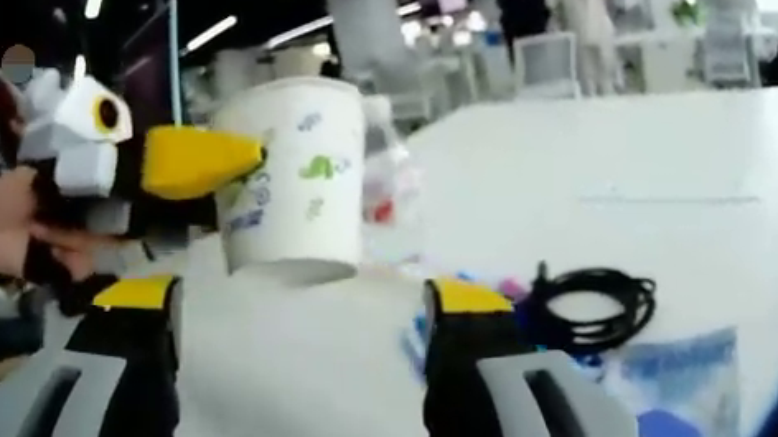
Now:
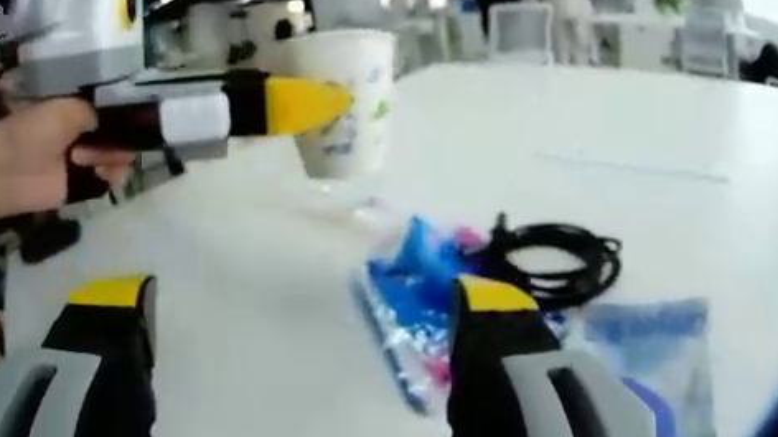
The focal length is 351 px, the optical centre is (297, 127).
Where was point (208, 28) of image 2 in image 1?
[235, 74]
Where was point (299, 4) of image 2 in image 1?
[324, 47]
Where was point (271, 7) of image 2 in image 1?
[296, 51]
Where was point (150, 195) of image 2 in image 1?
[191, 251]
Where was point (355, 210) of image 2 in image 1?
[400, 266]
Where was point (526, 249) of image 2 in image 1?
[566, 297]
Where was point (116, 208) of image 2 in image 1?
[156, 264]
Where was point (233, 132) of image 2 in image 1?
moved
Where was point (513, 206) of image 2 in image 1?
[553, 255]
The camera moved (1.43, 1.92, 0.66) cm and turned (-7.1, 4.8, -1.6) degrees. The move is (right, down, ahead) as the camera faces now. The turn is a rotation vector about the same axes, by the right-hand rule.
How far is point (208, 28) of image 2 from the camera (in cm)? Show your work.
Same point in image 1: (235, 74)
Lens distortion: small
With the camera's turn undone = (235, 74) rotated by (7.1, -4.8, 1.6) degrees = (204, 25)
Disparity in x = 204 − 208 = -4 px, too small to triangulate
Estimated depth ≈ 547.4 cm
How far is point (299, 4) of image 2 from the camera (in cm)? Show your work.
Same point in image 1: (324, 47)
Lens distortion: small
With the camera's turn undone = (324, 47) rotated by (7.1, -4.8, 1.6) degrees = (298, 0)
Disparity in y = 0 − 4 = -4 px, too small to triangulate
Estimated depth ≈ 536.9 cm
